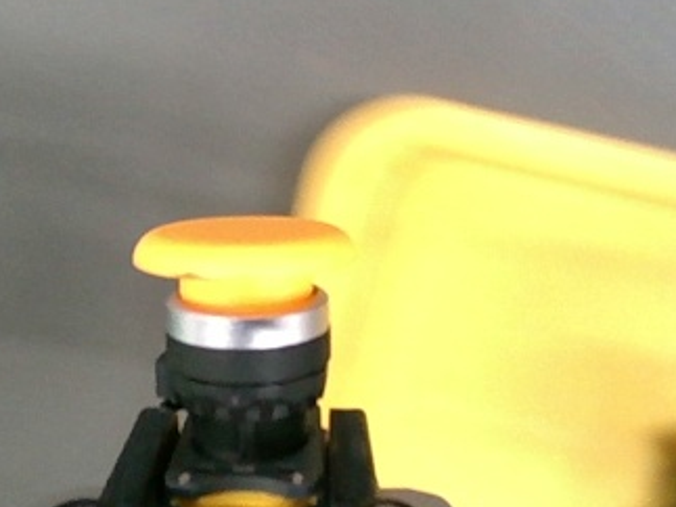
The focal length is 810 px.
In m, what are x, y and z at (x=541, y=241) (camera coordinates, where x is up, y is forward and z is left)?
(0.005, 0.312, -0.076)

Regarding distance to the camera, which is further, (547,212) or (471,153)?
(547,212)

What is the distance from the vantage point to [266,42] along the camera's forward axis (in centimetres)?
29.0

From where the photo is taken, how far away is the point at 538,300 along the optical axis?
12.63 inches

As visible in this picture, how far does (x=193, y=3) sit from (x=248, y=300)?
0.601ft

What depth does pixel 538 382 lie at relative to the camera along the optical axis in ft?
1.093

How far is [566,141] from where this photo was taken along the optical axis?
0.274 metres

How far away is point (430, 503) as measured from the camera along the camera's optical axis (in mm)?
172

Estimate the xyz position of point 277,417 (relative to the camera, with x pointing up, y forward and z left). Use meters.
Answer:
(-0.027, 0.135, 0.010)

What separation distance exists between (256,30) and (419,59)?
0.198ft

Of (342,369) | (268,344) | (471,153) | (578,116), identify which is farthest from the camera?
(342,369)

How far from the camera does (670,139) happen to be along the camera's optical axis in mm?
302

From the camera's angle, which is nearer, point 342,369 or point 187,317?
point 187,317

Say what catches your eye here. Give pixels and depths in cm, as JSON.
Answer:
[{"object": "yellow button", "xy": [239, 283], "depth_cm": 13.5}, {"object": "yellow tray", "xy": [555, 283], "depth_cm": 31.8}]

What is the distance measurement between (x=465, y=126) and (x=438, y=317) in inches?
3.36

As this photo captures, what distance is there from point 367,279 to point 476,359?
5.5 centimetres

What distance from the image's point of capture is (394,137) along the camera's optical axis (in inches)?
10.58

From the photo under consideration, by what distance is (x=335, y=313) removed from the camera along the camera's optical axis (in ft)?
1.057
